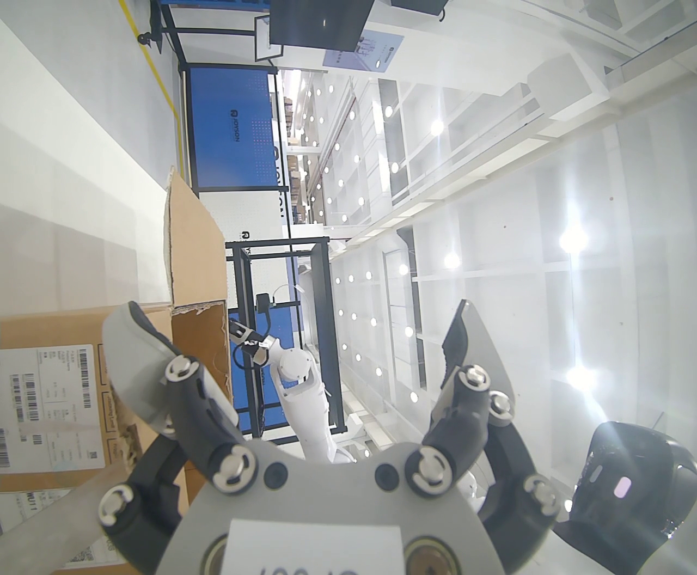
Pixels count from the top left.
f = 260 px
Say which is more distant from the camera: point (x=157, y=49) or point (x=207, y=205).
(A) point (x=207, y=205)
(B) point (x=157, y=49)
A
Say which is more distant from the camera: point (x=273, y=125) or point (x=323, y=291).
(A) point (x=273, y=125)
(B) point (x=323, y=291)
A
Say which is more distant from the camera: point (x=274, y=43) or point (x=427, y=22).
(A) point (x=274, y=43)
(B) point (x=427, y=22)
B
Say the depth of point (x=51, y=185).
1 foot
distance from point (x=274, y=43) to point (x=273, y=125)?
3 feet
